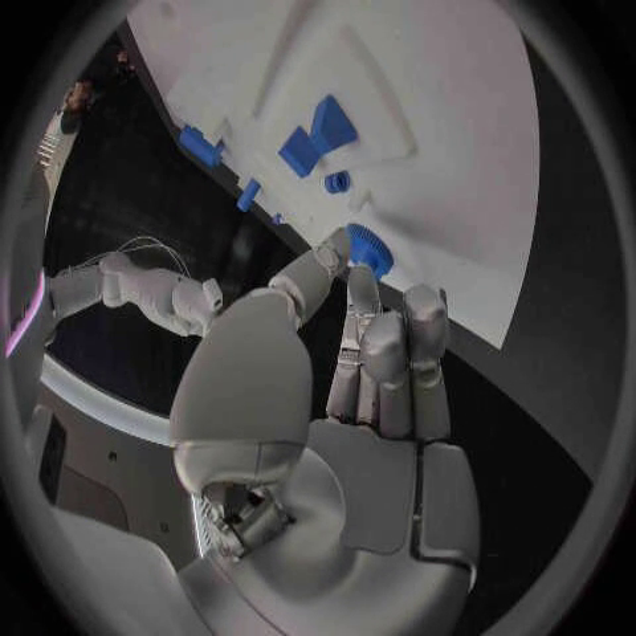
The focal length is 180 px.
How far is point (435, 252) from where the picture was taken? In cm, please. 11.4 cm
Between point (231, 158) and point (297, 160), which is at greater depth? point (231, 158)
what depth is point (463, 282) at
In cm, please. 11.1 cm
